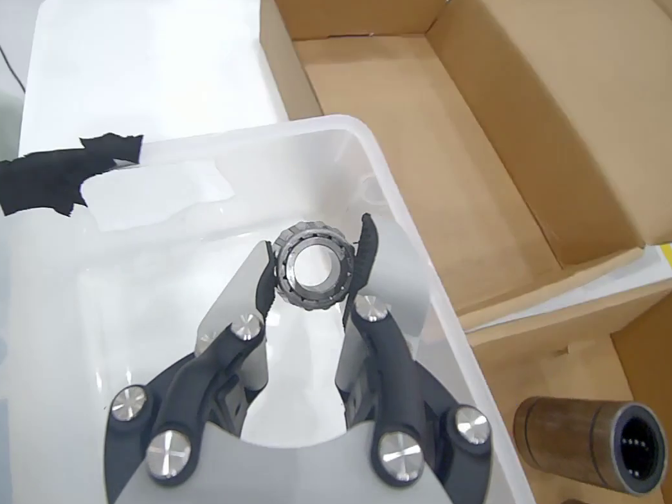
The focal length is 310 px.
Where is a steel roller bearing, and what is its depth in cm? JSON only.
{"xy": [308, 233], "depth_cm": 12.0}
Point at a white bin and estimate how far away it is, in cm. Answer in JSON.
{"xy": [56, 311], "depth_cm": 19.2}
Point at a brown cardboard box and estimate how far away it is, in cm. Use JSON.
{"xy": [543, 115], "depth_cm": 25.8}
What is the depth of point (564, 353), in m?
0.231
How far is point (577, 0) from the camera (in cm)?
28.3
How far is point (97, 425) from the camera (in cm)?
17.5
